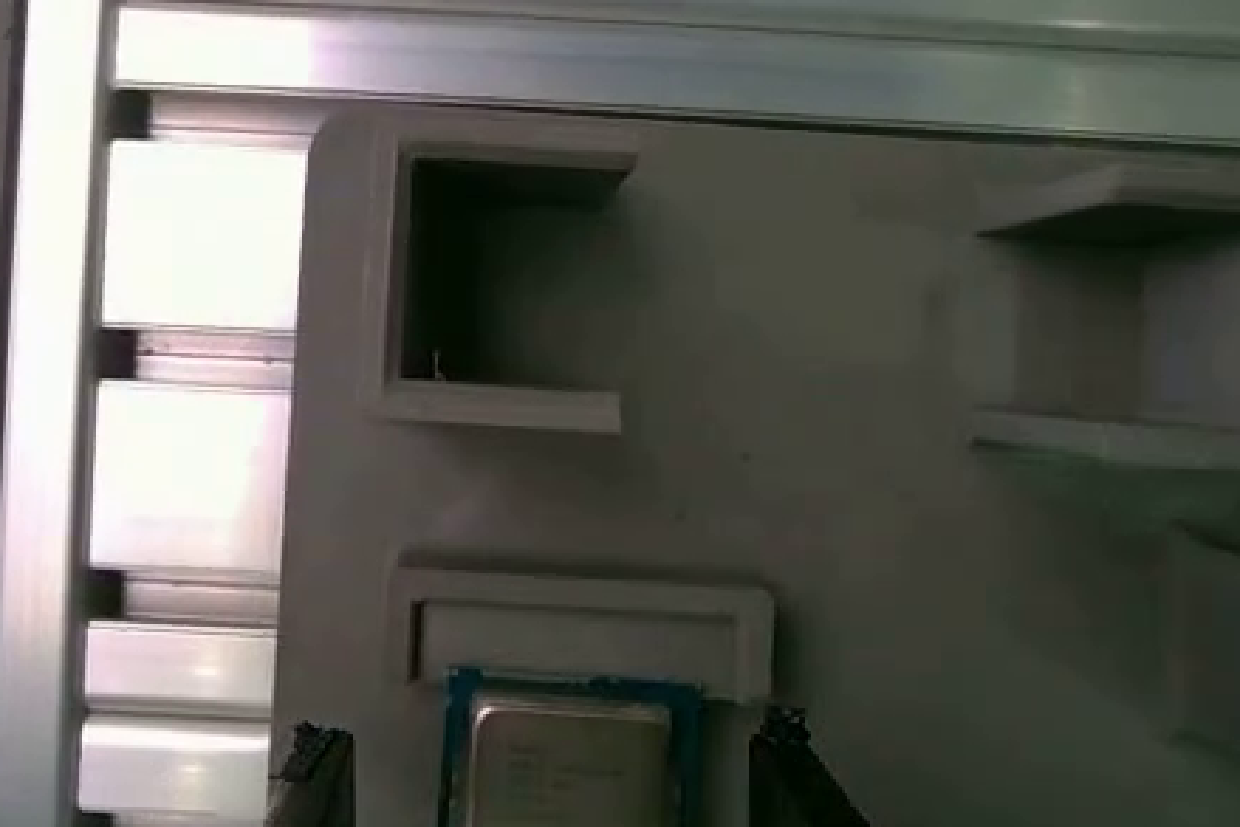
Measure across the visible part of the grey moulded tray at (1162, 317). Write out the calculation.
True span ≈ 3.8 cm
Edge pixels: (1159, 464), (1170, 168)
Span in the image = √((1170 − 1159)² + (464 − 168)²) = 296 px
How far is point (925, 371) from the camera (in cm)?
17.9
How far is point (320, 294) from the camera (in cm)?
18.0
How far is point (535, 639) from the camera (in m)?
0.168
